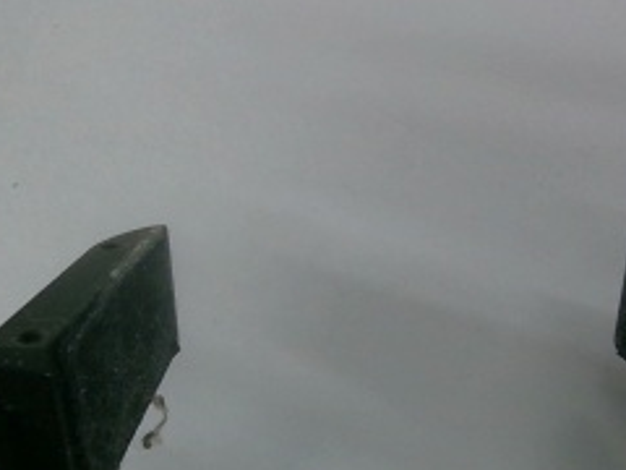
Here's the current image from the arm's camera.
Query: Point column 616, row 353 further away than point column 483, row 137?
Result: no
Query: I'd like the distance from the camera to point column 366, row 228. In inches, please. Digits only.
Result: 5.0
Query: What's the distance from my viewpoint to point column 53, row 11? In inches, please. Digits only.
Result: 7.4
